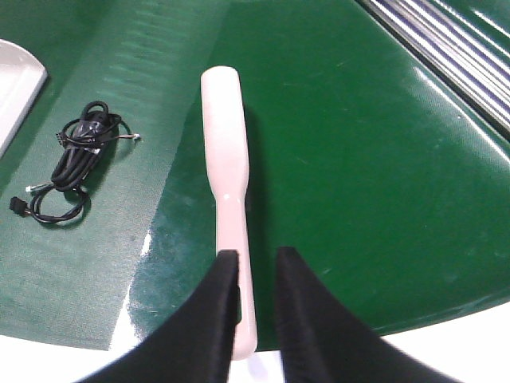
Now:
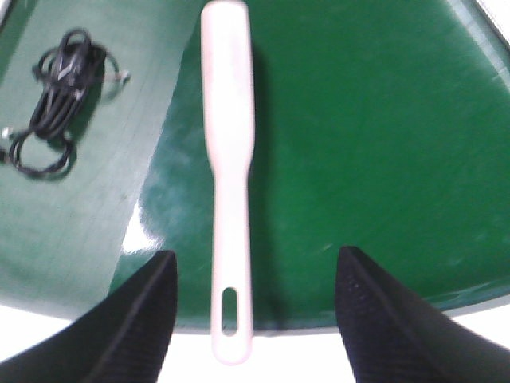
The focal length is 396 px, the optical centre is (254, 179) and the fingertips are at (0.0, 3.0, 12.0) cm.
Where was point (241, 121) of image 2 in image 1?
[237, 153]
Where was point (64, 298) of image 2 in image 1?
[74, 335]
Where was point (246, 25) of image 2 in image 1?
[238, 83]
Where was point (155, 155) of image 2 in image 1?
[162, 200]
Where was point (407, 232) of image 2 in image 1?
[401, 252]
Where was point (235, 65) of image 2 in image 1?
[230, 111]
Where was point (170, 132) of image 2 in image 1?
[175, 179]
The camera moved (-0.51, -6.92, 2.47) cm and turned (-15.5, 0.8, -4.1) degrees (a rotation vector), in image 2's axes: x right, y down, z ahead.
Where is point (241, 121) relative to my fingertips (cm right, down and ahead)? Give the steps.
Same point in image 1: (237, 153)
Lens distortion: small
Without the rotation = (237, 153) rotated by (15.5, -0.8, 4.1) degrees = (236, 39)
Disparity in y = 39 - 121 = -82 px
Pixels from centre = 39 - 179 = -140 px
Depth = (focal length × move down - pixels from centre × move ahead) / disparity = (396 × (-6.92) - (-140) × 2.47) / (-82) = (-2740.32 - (-345.8)) / (-82) = -2394.52 / (-82) = 29.2 cm
Right of the camera = (x - centre x) × depth / focal length = (241 - 254) × 29.2 / 396 = -1.0 cm
Down from the camera = (y - centre y) × depth / focal length = (121 - 179) × 29.2 / 396 = -4.3 cm
Offset = (right, down, depth) - fingertips = (-1.0, -4.3, 29.2) - (0.0, 3.0, 12.0) = (-1.0, -7.3, 17.2) cm
Between the fingers? no
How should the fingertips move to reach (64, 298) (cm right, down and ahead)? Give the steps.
Same point in image 1: (74, 335)
Lens distortion: small
Without the rotation = (74, 335) rotated by (15.5, -0.8, 4.1) degrees = (72, 209)
Disparity in y = 209 - 298 = -89 px
Pixels from centre = 209 - 179 = 30 px
Depth = (focal length × move down - pixels from centre × move ahead) / disparity = (396 × (-6.92) - 30 × 2.47) / (-89) = (-2740.32 - 74.1) / (-89) = -2814.42 / (-89) = 31.6 cm
Right of the camera ≈ -14.9 cm
Down from the camera ≈ 9.3 cm
Offset = (right, down, depth) - fingertips = (-14.9, 9.3, 31.6) - (0.0, 3.0, 12.0) = (-14.9, 6.3, 19.6) cm
Between the fingers? no
